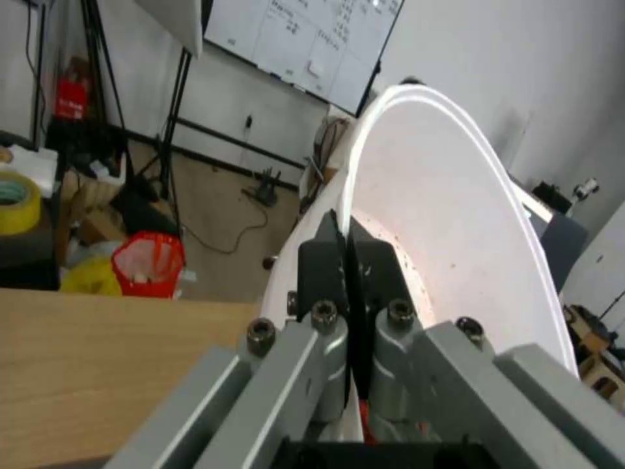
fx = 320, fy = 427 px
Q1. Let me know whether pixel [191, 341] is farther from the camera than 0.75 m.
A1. No.

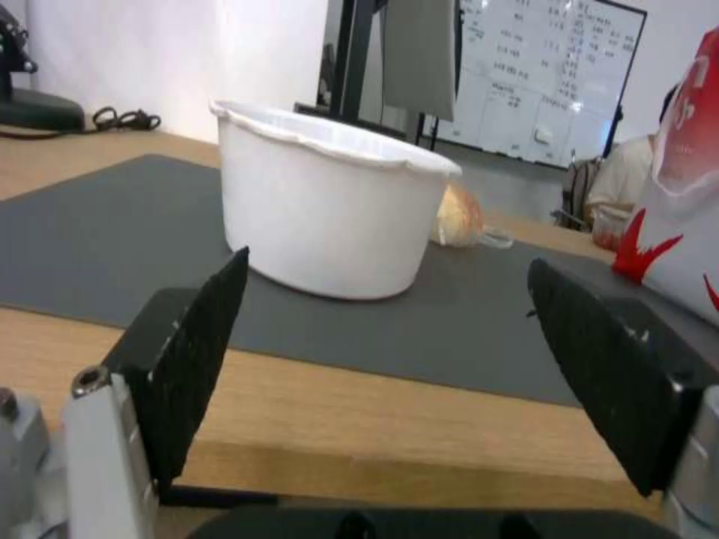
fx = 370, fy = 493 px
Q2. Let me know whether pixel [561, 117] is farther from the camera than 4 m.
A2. No.

